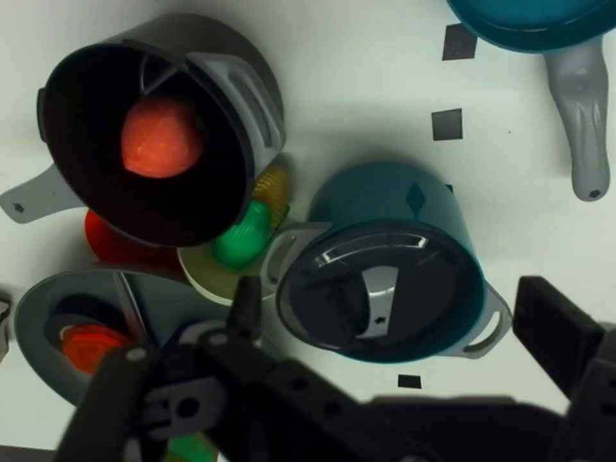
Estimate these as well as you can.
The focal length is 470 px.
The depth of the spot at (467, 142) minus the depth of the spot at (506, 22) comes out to 4.7 cm.
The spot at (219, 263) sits 32.3 cm from the camera.
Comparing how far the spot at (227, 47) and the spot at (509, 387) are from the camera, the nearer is the spot at (227, 47).
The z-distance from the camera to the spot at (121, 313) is 40.7 cm.
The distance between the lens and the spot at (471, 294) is 26.9 cm.
